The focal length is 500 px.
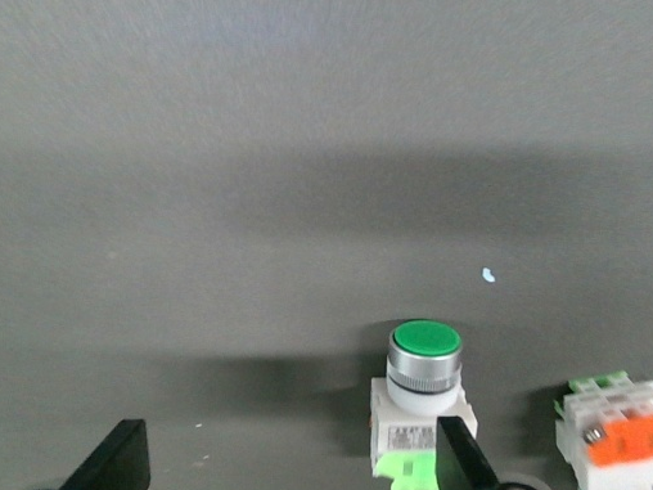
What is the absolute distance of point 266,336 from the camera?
19.9 centimetres

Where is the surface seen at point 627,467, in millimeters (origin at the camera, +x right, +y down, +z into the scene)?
(116, 86, 187)

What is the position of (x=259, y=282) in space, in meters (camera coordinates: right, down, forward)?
(-0.026, 0.014, 0.191)

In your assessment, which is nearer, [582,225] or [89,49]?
[89,49]

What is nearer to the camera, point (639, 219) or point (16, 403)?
point (639, 219)

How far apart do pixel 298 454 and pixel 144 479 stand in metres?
0.09

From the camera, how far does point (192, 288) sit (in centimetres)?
19.2

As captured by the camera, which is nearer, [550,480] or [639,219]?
[639,219]

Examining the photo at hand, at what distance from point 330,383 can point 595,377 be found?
112mm

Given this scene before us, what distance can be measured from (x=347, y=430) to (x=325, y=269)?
0.251 feet

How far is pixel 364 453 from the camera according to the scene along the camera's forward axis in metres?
0.22

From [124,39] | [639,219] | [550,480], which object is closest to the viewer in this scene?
[124,39]

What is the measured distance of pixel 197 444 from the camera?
21.6 cm

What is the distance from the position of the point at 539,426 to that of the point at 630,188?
0.354 ft

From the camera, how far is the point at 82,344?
0.20 meters

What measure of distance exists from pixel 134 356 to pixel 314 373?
7.4cm

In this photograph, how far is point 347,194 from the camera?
7.12 inches

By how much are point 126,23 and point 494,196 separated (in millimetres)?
138

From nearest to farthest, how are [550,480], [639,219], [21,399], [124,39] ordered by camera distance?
[124,39]
[639,219]
[21,399]
[550,480]

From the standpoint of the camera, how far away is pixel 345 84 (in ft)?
0.55

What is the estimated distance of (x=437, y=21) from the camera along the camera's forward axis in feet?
0.53

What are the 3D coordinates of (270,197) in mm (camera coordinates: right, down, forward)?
(-20, -17, 181)

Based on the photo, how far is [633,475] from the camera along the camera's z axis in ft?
0.62
